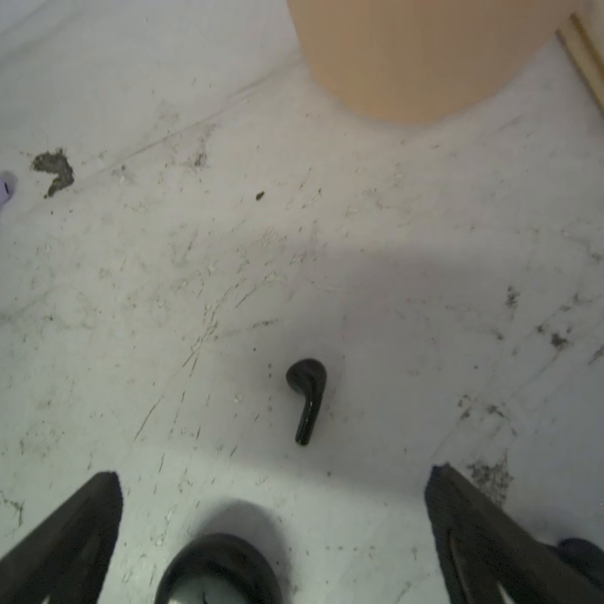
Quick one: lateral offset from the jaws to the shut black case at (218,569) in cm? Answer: For the fingers to line up with the shut black case at (218,569), the hand should shift 1.7 centimeters left.
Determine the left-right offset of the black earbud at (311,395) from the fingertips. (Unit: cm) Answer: Seen from the wrist camera, the black earbud at (311,395) is offset from the fingertips by 1.8 centimeters right.
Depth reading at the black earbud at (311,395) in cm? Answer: The image puts the black earbud at (311,395) at a depth of 13.5 centimeters.
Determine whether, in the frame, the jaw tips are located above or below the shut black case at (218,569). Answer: In the frame, the jaw tips are above the shut black case at (218,569).
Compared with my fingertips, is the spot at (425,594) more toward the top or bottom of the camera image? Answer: The spot at (425,594) is nearer the bottom of the camera image than the fingertips.
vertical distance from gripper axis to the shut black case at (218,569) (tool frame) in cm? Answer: In the eye-in-hand camera, the up/down gap between the gripper's aim and the shut black case at (218,569) is 5.1 centimeters down.
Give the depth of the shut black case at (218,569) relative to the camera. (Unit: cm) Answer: From where the picture was taken, the shut black case at (218,569) is about 12.2 centimeters away.
